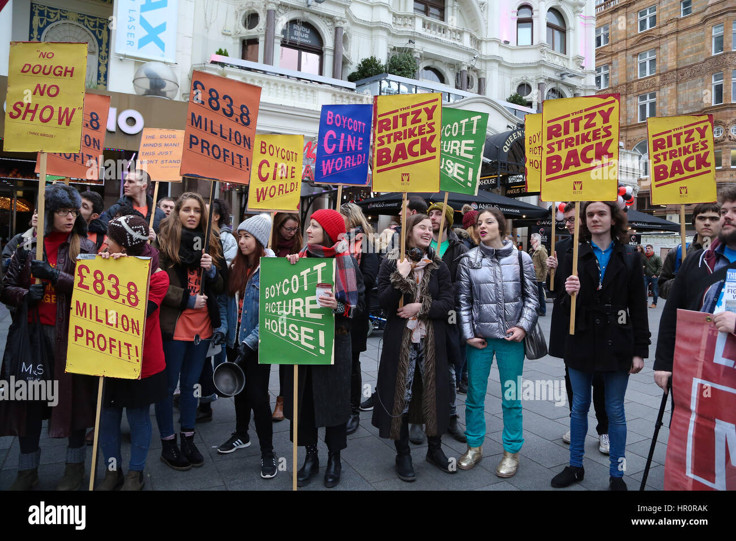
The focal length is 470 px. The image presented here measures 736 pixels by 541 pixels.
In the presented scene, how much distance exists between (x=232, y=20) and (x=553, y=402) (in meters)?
15.3

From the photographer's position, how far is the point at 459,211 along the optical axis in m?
9.61

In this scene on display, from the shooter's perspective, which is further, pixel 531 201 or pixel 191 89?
pixel 531 201

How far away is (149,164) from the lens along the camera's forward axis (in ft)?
19.8

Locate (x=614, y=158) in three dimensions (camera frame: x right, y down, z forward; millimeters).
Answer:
(1920, -871, 3695)

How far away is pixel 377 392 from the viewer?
3.73 metres

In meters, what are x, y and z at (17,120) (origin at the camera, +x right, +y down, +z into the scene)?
(-2.48, -1.06, 3.37)

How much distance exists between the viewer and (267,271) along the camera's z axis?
10.9 feet

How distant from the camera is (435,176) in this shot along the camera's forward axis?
13.4 feet

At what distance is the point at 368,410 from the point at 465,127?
3184 mm

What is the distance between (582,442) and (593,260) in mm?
1353

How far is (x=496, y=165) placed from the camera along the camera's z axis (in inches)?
609

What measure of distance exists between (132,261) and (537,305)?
9.52 ft

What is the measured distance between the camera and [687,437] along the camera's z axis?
8.63 ft

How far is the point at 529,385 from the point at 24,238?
540cm

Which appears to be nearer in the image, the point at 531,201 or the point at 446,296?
the point at 446,296

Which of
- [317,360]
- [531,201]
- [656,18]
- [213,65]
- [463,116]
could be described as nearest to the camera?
[317,360]

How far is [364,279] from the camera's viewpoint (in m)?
4.74

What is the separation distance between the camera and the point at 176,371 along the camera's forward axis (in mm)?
3719

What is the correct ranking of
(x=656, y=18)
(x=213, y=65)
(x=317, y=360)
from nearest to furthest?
(x=317, y=360) → (x=213, y=65) → (x=656, y=18)

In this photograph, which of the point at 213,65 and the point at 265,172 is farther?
the point at 213,65

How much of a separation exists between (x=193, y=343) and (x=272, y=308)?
0.92 m
